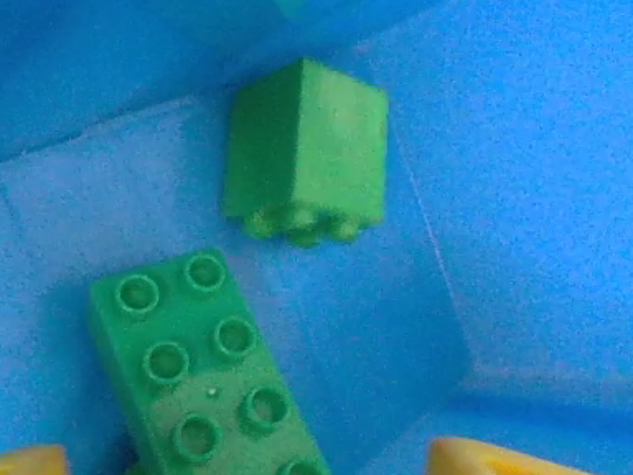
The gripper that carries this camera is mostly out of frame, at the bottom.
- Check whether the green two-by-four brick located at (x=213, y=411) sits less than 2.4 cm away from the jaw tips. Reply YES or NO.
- NO
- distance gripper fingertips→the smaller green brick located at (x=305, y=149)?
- 9.0 cm
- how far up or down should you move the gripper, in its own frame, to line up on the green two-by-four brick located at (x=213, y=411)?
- down: 2.7 cm
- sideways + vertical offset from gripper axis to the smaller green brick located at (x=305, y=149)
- right: 1.6 cm, then up: 2.1 cm
